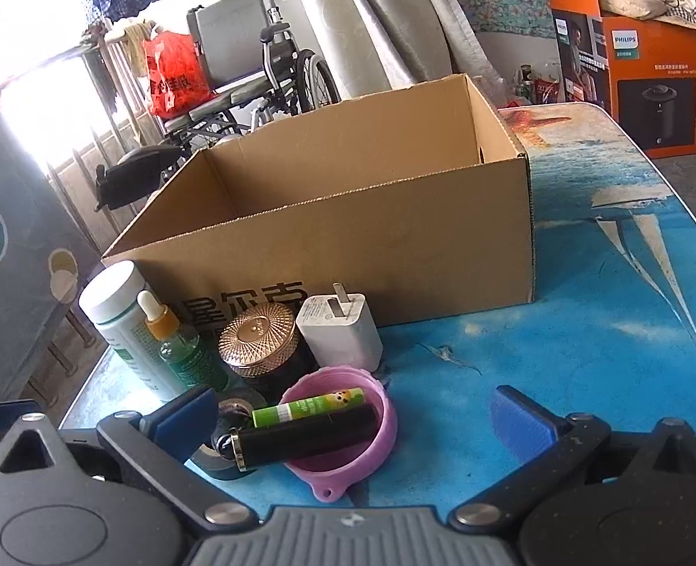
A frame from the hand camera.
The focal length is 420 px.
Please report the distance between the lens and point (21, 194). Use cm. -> 112.9 centimeters
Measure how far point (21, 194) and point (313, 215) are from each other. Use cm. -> 144.2 centimeters
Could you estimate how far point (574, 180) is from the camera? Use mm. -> 383 millimeters
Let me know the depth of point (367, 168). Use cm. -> 44.9 centimeters
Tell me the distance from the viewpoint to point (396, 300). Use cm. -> 28.8 centimeters
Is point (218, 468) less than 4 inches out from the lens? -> no
